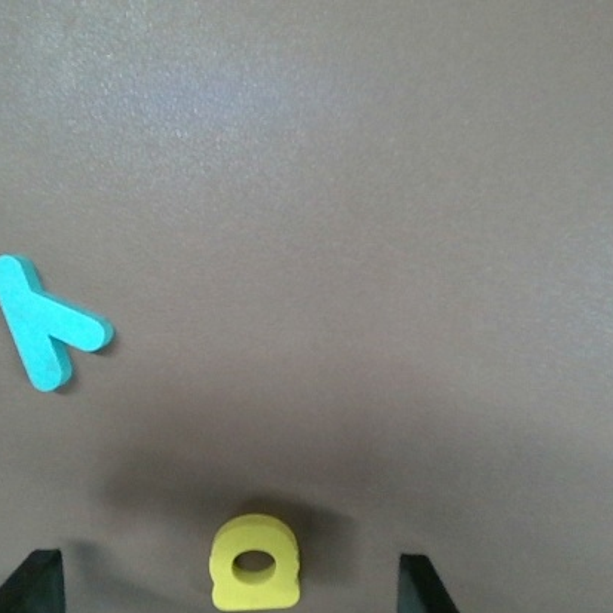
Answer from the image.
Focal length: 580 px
Input: Could you tell me whether the small yellow rounded foam letter at pixel <242, 589> would fit into a gap 3.7 cm wide?
Output: Yes.
Input: Can you tell how far the small yellow rounded foam letter at pixel <242, 589> is from the camera, in cm?
Output: 15.7 cm.
